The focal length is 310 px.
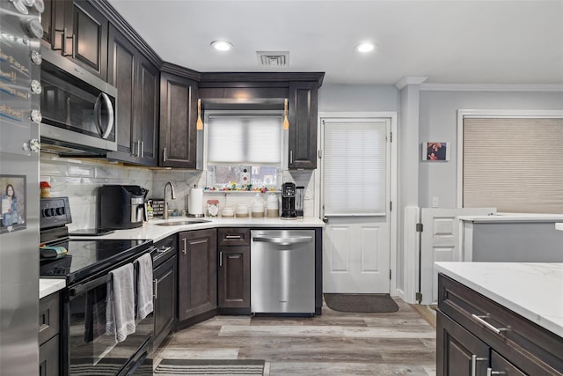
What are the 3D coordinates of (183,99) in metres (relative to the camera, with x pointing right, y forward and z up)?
(-1.00, 3.16, 0.89)

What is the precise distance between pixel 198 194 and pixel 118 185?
36.9 inches

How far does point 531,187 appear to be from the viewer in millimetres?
3605

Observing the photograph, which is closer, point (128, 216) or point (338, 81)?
point (128, 216)

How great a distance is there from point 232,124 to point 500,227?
2.94 m

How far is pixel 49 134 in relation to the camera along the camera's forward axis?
4.63 feet

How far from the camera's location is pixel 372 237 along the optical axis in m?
3.70

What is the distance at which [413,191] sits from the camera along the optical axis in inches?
137

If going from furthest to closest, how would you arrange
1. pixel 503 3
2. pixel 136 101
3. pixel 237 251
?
pixel 237 251
pixel 136 101
pixel 503 3

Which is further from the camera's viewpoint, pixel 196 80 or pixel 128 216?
pixel 196 80

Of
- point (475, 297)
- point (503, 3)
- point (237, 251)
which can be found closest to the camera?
point (475, 297)

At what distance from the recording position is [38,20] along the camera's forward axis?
2.80ft

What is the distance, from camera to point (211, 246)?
9.66 feet

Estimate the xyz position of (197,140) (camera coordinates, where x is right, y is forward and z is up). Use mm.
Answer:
(-895, 3316, 506)

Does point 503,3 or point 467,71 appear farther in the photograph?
point 467,71

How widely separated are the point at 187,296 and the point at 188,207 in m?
1.10

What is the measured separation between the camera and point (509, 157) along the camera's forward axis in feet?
11.8

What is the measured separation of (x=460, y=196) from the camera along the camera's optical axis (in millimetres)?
3602

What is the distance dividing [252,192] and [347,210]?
44.5 inches

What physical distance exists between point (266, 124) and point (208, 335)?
226 cm

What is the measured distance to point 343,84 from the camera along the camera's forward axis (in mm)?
3641

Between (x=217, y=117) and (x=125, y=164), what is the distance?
3.88 ft

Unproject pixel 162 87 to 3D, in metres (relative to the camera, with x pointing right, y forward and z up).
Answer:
(-1.14, 2.99, 0.96)
